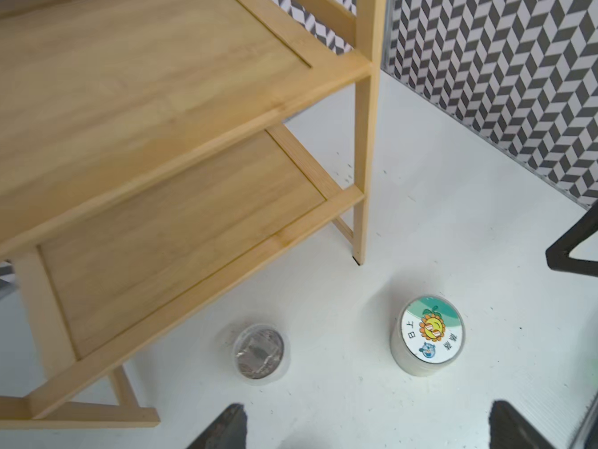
The distance from the camera to point (312, 352) is 42.0 centimeters.
The distance from the camera to point (146, 79) is 23.0 centimeters.
The distance from the camera to point (412, 312) is 34.7 centimeters.
The distance from the camera to point (280, 317) is 45.1 centimeters.
The distance from the camera to point (501, 241) is 46.3 centimeters.
